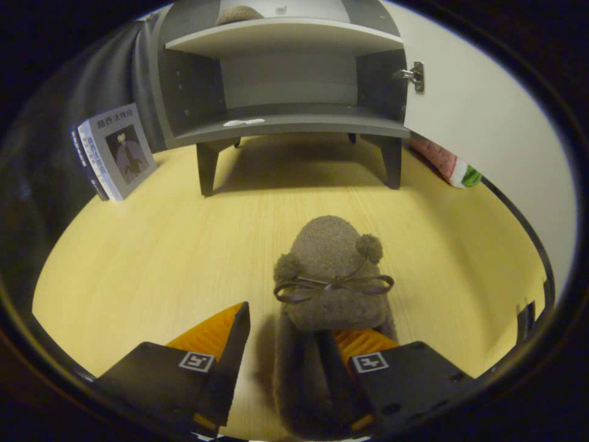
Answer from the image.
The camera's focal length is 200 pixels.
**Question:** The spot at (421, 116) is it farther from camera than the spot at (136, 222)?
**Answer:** no

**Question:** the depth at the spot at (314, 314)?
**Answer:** 11.1 cm

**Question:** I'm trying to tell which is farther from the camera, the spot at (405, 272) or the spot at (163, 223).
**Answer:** the spot at (163, 223)

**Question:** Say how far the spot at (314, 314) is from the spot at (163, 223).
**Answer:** 29.0 cm

